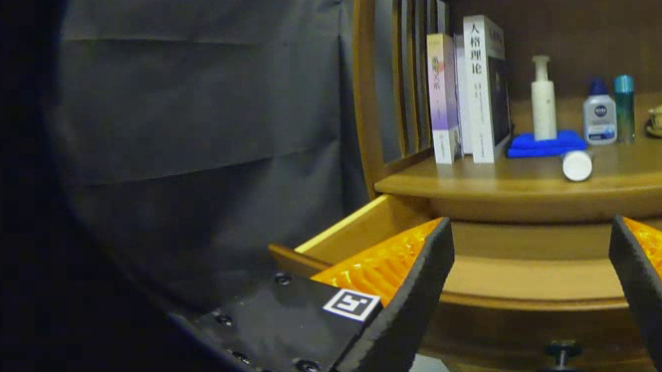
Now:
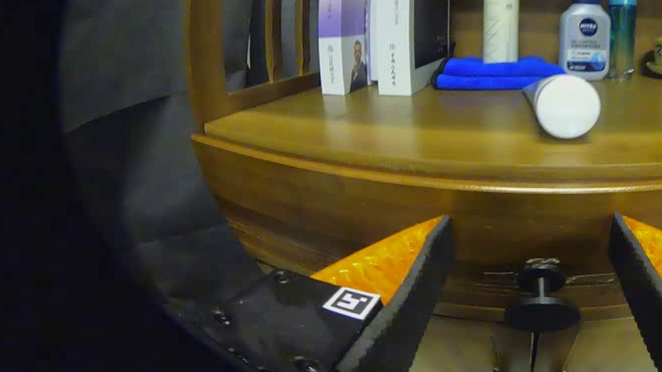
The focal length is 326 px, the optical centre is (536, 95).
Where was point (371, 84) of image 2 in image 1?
[464, 155]
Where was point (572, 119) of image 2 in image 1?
[580, 171]
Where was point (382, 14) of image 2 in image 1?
[473, 116]
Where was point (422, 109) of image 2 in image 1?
[499, 170]
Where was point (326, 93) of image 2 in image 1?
[439, 163]
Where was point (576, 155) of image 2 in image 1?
[583, 187]
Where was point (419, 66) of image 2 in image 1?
[496, 144]
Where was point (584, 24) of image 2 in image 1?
[598, 109]
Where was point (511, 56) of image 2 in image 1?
[552, 134]
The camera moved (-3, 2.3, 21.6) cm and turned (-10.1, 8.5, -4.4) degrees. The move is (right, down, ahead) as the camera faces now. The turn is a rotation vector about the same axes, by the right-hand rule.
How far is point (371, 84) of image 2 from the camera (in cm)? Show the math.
Same point in image 1: (464, 155)
Lens distortion: too large to triangulate
Depth ≈ 32.7 cm
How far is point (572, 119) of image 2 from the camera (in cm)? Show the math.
Same point in image 1: (580, 171)
Lens distortion: too large to triangulate
Depth ≈ 18.4 cm
